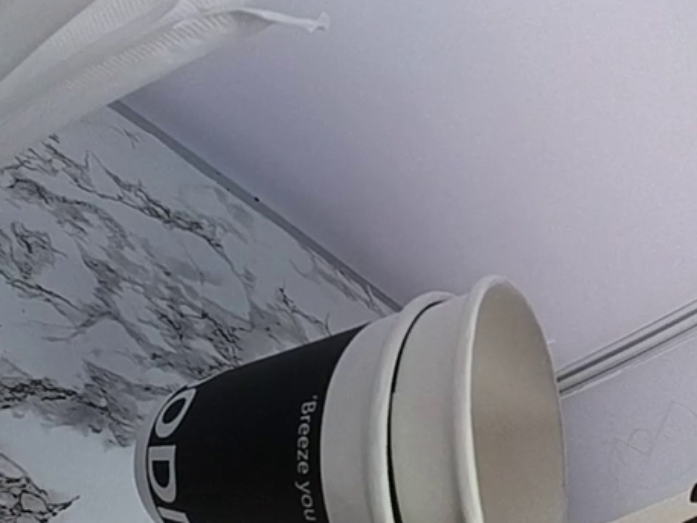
straight-line distance the spot at pixel (674,144) to the spot at pixel (102,514) (millimetres) = 570
straight-line distance the spot at pixel (645,494) to the spot at pixel (430,506) (millimetres) = 695
straight-line distance the spot at pixel (321,133) to the spot at pixel (423,156) (millimetres) = 94
shallower of the spot at pixel (321,133) and the spot at pixel (430,506) = spot at pixel (430,506)
depth of the spot at pixel (423,156) (millimetres) = 455
